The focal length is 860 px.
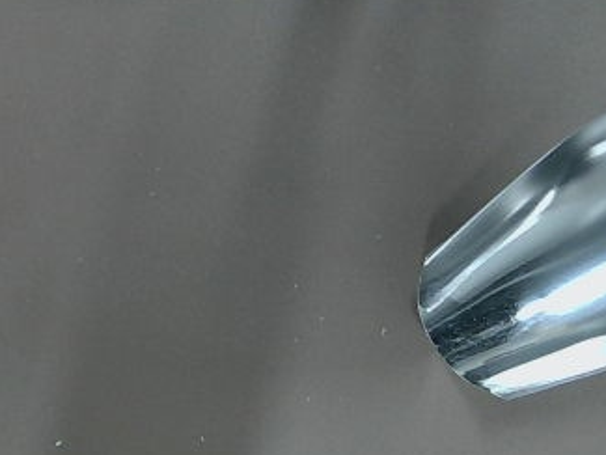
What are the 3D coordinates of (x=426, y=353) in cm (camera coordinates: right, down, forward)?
(5.5, 5.6, 38.1)

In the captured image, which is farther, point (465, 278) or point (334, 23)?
point (334, 23)

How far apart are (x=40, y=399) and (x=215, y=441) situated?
81 mm

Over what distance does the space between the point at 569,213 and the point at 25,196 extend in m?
0.241

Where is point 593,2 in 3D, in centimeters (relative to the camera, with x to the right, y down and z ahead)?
(13.2, -10.2, 39.9)

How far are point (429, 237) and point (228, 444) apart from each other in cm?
12.9

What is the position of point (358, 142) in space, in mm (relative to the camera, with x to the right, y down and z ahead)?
(25, -38, 394)

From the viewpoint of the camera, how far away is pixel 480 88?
395 millimetres

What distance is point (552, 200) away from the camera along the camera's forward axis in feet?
1.192

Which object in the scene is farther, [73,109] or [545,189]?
[73,109]

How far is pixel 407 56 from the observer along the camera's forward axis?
39.8cm

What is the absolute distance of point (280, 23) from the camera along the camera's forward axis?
40.1cm

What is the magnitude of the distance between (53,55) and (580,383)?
28.1 centimetres

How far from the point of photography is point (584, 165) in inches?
14.21

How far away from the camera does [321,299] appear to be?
0.385m

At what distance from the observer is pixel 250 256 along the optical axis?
38.8 centimetres

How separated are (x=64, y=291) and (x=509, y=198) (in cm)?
20.1

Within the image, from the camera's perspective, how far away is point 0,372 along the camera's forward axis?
0.385 m

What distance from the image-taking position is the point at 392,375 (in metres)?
0.380

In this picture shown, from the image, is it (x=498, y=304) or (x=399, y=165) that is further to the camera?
(x=399, y=165)

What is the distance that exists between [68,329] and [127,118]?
100 millimetres
